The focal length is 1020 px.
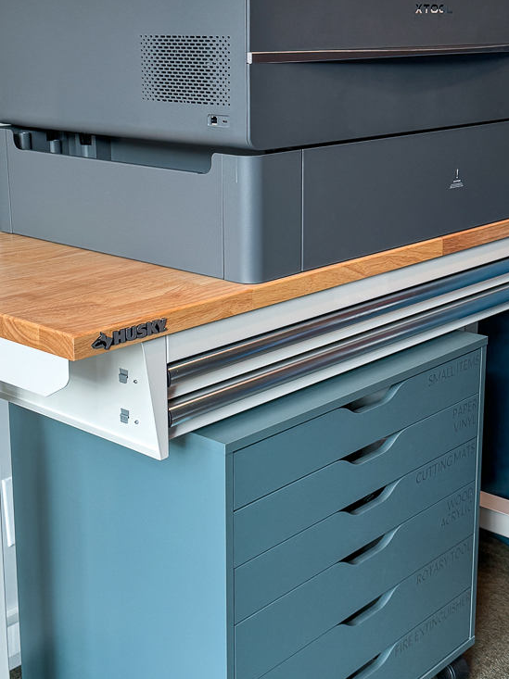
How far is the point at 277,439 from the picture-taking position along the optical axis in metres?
1.30

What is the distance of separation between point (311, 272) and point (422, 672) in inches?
32.0

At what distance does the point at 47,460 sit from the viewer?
1476mm

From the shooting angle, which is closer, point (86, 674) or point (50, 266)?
point (50, 266)

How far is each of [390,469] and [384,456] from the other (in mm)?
33

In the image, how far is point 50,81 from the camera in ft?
4.29

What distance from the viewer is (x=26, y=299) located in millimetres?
1091

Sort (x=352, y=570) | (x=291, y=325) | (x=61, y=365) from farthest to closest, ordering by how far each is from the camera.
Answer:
(x=352, y=570) > (x=291, y=325) > (x=61, y=365)

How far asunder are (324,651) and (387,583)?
158 millimetres

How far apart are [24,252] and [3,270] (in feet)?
0.34

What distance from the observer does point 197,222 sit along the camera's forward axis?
1186 mm

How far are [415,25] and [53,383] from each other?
653 mm

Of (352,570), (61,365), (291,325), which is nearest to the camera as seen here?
(61,365)

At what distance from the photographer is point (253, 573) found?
1.31 m

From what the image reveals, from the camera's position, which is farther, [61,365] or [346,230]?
[346,230]

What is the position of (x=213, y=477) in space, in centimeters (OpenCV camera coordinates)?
(-5, 17, 125)

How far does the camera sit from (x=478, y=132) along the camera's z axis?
147cm

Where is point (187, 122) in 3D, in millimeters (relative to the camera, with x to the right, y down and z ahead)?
(-77, -251, 1159)

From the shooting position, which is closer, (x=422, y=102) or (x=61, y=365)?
(x=61, y=365)

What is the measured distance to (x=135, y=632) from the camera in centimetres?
141

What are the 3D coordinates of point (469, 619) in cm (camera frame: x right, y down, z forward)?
(37, 48, 179)

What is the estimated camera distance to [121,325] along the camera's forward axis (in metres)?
1.00

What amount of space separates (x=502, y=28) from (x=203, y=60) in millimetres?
548
